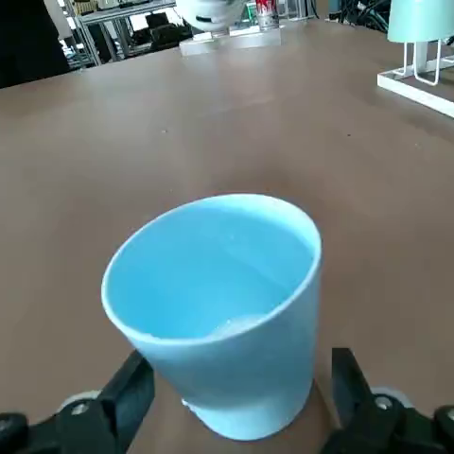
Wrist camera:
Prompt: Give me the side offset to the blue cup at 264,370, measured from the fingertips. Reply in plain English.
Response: About 0.8 centimeters right.

